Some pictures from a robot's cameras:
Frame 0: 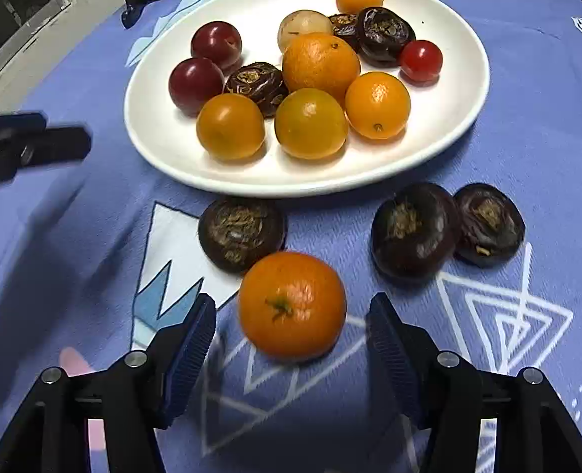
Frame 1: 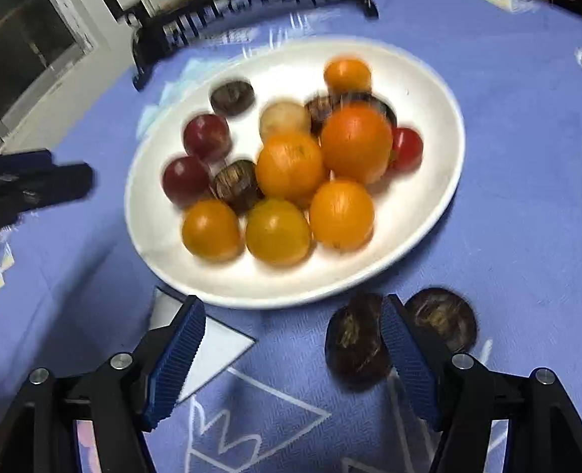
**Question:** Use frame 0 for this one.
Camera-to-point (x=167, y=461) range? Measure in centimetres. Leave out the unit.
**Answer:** 11.4

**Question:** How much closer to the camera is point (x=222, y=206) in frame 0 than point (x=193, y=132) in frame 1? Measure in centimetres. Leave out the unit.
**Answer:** 7.7

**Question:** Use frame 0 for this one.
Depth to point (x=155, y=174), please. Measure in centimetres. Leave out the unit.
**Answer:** 18.9

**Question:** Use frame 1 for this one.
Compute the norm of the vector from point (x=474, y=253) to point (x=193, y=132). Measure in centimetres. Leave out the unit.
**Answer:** 21.2

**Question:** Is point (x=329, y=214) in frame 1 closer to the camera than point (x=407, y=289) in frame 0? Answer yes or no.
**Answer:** no

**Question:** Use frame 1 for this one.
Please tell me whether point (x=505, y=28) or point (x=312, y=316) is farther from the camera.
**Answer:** point (x=505, y=28)

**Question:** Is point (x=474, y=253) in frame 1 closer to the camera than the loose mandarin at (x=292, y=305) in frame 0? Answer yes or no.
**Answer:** no

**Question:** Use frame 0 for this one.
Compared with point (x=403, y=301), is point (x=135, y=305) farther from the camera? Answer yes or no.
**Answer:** yes

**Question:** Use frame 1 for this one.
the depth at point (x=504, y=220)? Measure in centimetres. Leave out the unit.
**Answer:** 15.7

